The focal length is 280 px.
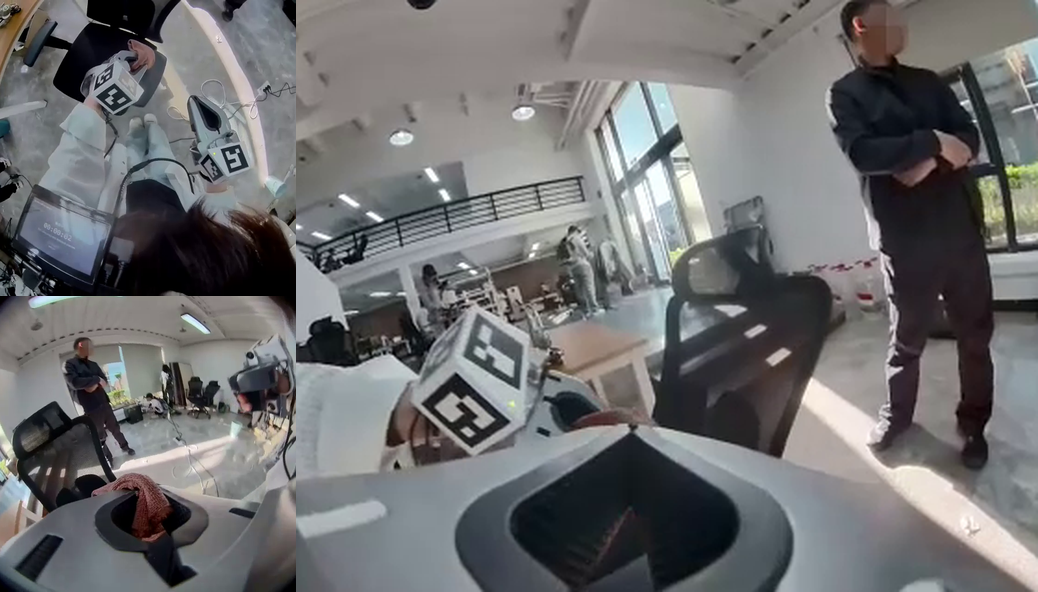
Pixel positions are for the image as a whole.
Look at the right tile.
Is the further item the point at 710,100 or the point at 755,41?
the point at 710,100

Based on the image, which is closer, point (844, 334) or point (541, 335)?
point (541, 335)

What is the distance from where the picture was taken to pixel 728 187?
3.48 m

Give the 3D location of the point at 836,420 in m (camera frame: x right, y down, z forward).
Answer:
(0.906, 0.658, 1.305)

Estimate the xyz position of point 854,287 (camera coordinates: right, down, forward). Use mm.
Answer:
(1796, -69, 2439)

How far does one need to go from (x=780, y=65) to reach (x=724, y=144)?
1.17 meters

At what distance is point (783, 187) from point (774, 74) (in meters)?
1.24

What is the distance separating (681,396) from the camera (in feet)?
2.50

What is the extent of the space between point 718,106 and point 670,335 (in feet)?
11.32

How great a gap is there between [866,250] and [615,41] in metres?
2.91

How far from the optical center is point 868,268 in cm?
229.6

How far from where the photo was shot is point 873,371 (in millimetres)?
1589

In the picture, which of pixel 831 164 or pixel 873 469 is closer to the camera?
pixel 873 469

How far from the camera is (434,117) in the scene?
14.444 feet

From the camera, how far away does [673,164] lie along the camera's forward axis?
4.77 metres

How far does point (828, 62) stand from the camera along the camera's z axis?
1.97 metres

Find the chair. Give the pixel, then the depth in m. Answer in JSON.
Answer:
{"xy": [748, 350], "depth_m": 0.635}

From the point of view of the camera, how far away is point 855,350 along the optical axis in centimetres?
191.8
